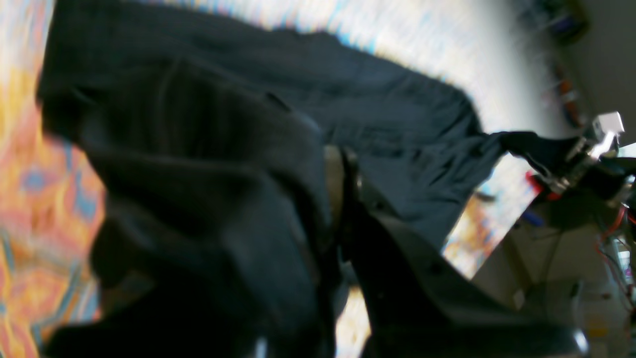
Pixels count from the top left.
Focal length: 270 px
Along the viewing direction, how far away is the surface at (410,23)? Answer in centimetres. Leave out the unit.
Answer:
50.5
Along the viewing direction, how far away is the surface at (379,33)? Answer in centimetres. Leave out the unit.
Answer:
43.6
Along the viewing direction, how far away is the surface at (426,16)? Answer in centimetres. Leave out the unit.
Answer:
55.2
